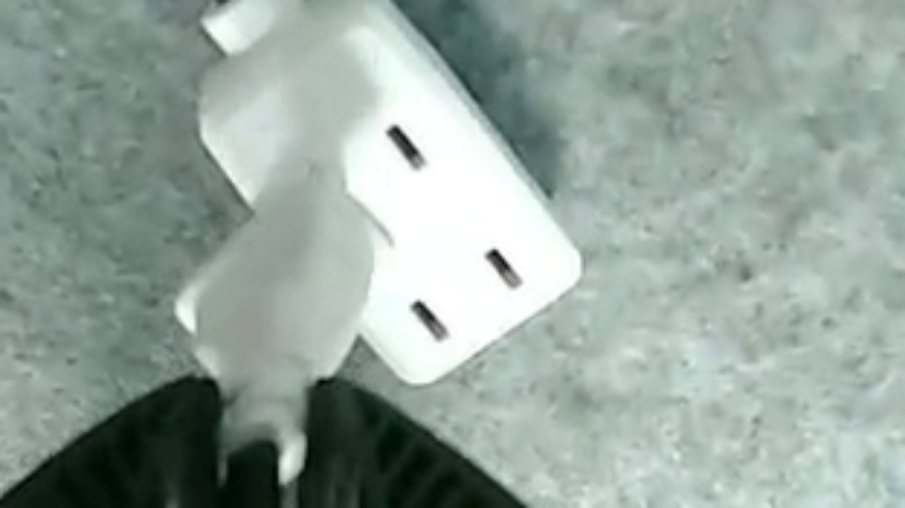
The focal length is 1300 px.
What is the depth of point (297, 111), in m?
0.158
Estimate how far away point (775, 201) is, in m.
0.184
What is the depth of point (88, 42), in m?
0.175
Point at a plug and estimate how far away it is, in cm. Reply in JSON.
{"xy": [323, 85], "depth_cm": 15.7}
